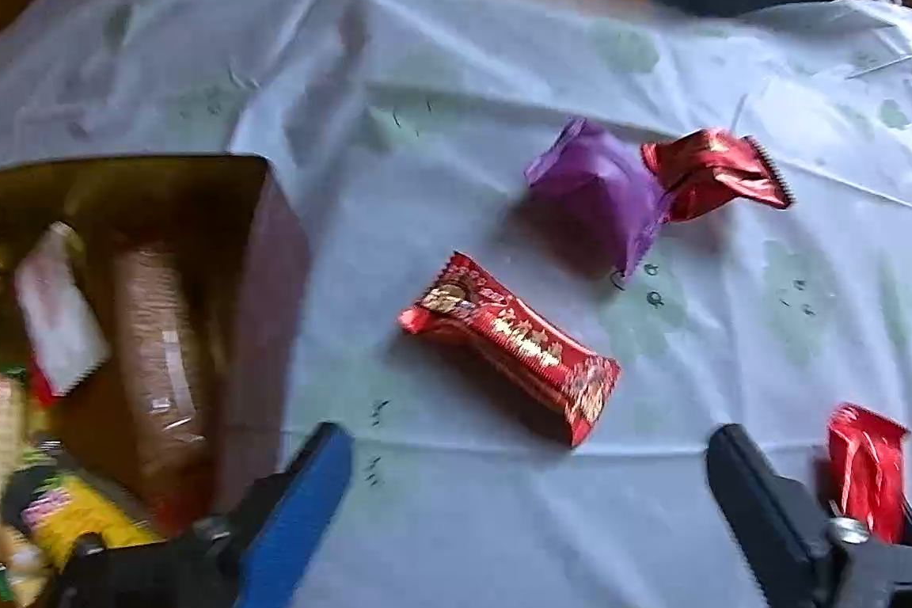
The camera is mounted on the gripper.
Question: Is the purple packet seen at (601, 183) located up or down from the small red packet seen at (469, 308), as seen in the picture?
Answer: up

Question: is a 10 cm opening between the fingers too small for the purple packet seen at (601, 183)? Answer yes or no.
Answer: No

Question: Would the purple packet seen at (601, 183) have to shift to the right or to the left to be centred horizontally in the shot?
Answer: left

